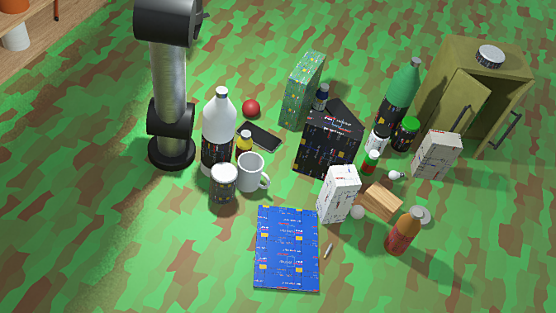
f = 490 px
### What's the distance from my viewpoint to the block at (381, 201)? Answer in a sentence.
In this image, the depth of the block at (381, 201) is roughly 1.42 m.

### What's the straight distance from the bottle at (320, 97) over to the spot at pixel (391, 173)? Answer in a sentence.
distance from the bottle at (320, 97) to the spot at pixel (391, 173) is roughly 0.34 m

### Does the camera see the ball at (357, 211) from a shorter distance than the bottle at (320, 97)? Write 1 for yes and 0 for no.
1

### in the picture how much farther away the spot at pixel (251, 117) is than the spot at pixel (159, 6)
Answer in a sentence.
The depth gap between the spot at pixel (159, 6) and the farther spot at pixel (251, 117) is 0.59 m.

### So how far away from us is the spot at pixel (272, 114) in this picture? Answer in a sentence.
The spot at pixel (272, 114) has a depth from the camera of 1.66 m.

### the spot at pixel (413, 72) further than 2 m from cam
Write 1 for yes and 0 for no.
0

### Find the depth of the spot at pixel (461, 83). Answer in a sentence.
The camera sees the spot at pixel (461, 83) at a depth of 1.49 m.

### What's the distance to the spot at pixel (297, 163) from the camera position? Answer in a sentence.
The camera depth at the spot at pixel (297, 163) is 1.49 m.

